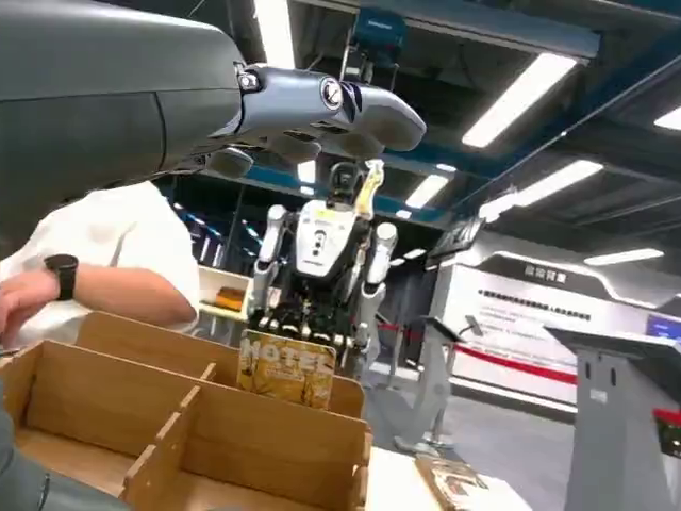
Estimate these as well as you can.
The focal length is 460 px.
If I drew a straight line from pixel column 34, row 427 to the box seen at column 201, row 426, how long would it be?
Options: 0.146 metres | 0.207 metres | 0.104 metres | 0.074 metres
0.104 metres
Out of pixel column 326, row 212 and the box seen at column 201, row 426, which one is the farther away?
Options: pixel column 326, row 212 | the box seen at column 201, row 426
pixel column 326, row 212
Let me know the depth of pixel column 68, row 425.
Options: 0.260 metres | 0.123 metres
0.260 metres
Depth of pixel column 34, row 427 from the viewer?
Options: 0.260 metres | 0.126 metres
0.260 metres
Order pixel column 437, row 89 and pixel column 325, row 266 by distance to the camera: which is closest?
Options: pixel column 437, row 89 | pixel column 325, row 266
pixel column 325, row 266
